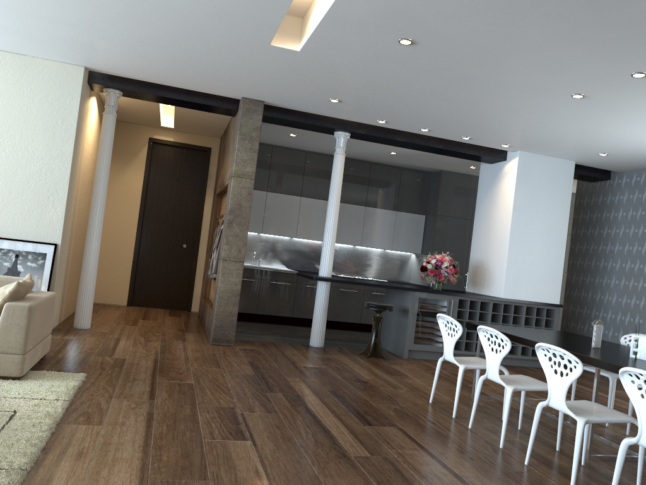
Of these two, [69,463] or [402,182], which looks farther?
[402,182]

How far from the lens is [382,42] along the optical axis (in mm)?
4565

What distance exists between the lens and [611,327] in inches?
321

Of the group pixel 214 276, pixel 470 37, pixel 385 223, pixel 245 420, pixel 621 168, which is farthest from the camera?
pixel 385 223

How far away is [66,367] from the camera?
15.6 ft

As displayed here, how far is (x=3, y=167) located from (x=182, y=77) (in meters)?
2.16

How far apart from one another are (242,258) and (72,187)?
6.96 feet

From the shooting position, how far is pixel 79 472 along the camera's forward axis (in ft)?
9.11

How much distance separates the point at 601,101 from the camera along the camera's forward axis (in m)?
5.36

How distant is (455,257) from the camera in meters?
10.0

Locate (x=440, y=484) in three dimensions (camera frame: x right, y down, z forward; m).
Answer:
(0.67, 1.38, 3.19)

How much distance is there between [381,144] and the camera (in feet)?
27.8

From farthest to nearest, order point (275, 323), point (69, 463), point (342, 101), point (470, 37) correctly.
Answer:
point (275, 323)
point (342, 101)
point (470, 37)
point (69, 463)

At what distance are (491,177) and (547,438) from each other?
4.75 metres

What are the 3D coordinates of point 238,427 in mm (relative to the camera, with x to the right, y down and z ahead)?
(-564, 1240, 3748)

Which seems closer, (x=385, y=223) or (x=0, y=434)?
(x=0, y=434)

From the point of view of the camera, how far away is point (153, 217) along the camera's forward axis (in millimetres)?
9376

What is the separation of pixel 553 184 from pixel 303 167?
4058mm

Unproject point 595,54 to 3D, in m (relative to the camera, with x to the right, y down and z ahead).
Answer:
(2.09, -1.44, 4.29)

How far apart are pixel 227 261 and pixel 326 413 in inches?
113

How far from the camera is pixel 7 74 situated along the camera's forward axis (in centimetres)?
608

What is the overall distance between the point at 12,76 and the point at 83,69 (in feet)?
2.40

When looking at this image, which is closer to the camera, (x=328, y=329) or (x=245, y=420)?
(x=245, y=420)
